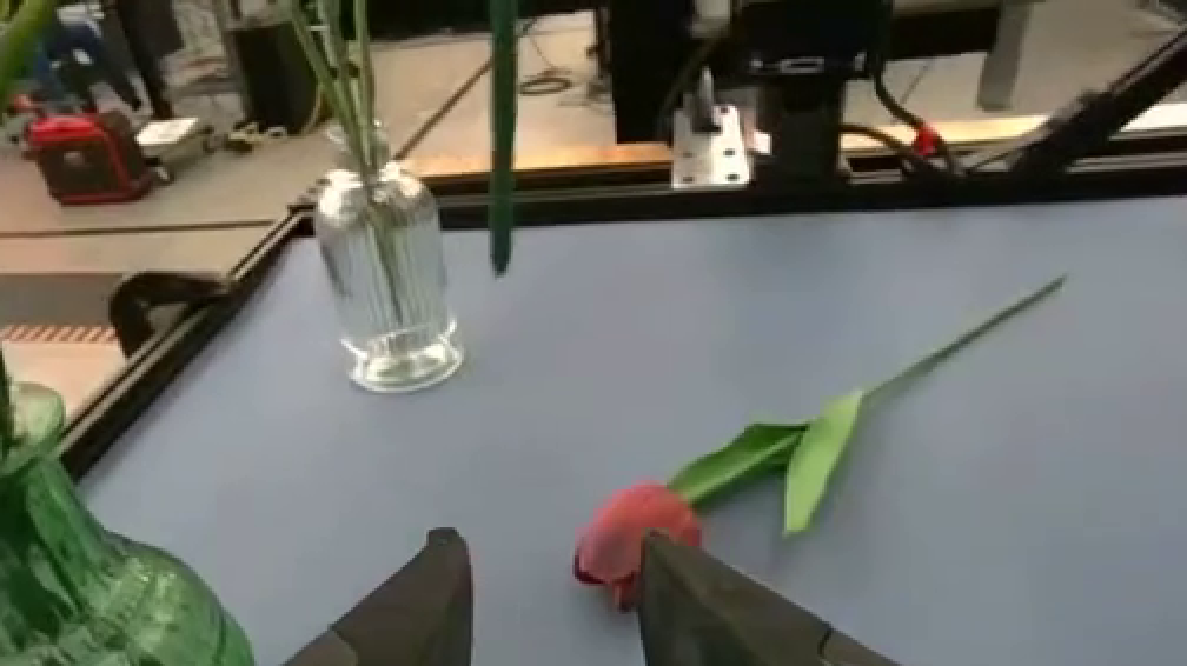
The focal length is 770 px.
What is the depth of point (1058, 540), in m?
0.263
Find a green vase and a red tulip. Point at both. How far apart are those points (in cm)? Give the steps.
Green vase: pixel (90, 634), depth ≈ 17.5 cm
Red tulip: pixel (646, 507), depth ≈ 26.4 cm
Difference in the image plane ≈ 14.8 cm
Depth difference = 26.4 - 17.5 = 8.9 cm
Distance = √(difference in the image plane² + depth difference²) = √(14.8² + 8.9²) = 17.3 cm
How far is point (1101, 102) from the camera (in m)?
0.443
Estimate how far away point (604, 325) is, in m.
0.425
